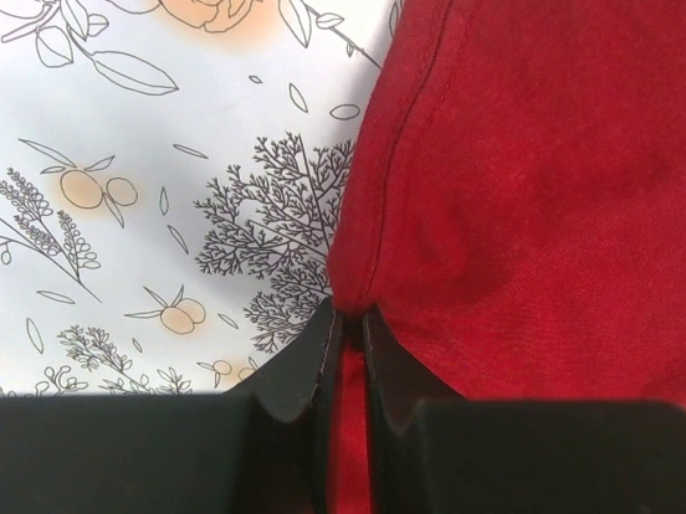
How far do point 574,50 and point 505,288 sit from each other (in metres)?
0.06

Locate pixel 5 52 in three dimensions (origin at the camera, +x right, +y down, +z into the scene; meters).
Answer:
(-0.081, -0.049, 0.117)

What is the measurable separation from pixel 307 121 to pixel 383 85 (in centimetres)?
2.1

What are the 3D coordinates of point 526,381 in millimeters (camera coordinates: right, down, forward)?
(60, 41, 159)

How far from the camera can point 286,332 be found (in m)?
0.16

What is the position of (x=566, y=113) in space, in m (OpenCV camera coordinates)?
(0.055, -0.035, 0.117)

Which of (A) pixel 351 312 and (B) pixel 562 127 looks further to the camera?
(A) pixel 351 312

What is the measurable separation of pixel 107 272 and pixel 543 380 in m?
0.14

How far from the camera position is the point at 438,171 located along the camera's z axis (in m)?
0.12

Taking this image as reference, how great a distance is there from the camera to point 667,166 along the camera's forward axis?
0.12 metres

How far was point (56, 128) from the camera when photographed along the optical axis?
126 mm

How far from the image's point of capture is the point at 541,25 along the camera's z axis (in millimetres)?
109

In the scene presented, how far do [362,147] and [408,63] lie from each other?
2.3 cm

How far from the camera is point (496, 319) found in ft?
0.47

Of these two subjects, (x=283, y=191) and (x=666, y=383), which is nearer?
(x=283, y=191)

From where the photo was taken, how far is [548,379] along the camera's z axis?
158 millimetres

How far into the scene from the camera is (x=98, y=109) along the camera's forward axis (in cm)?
12.4

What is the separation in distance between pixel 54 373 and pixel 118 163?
0.271ft

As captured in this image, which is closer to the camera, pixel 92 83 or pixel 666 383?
pixel 92 83

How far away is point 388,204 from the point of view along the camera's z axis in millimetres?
127

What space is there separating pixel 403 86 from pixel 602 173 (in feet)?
0.19
